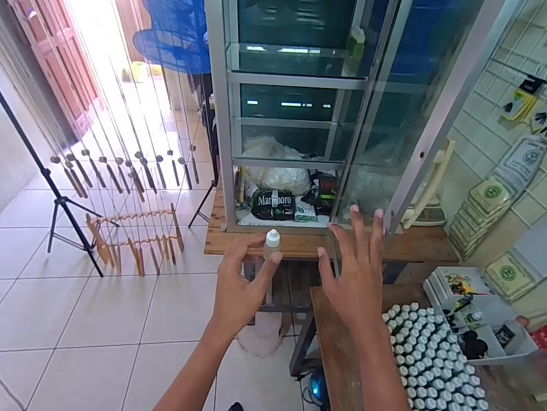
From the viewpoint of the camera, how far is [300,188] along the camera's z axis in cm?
85.8

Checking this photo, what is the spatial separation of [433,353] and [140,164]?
4.593 ft

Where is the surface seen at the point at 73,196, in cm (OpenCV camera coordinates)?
(-103.0, -4.5, 136.1)

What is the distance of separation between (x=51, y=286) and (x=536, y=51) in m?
2.221

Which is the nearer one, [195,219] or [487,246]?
[487,246]

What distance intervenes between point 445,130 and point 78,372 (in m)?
1.650

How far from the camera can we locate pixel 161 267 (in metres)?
1.589

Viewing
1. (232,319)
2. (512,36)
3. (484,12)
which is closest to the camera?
(484,12)

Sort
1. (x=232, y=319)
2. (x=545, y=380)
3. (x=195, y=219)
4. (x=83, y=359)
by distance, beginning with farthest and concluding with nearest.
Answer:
(x=195, y=219) → (x=83, y=359) → (x=545, y=380) → (x=232, y=319)

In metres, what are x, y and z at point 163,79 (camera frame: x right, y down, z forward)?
(-0.462, -0.530, 1.110)

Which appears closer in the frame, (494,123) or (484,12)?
(484,12)

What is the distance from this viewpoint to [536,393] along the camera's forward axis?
630 mm

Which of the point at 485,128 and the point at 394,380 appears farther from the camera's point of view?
the point at 485,128

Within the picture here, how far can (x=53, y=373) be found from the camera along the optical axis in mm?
1190

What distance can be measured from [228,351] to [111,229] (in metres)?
0.939

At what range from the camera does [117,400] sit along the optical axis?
1173 millimetres

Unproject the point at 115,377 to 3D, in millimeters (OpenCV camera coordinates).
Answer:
(-730, 797, 1220)

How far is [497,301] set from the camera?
694 millimetres

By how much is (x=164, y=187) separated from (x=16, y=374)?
3.422 feet

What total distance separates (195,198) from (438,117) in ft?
5.202

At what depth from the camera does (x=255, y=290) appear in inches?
13.43

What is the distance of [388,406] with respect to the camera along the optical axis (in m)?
0.326

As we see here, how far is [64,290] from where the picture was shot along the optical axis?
1486mm
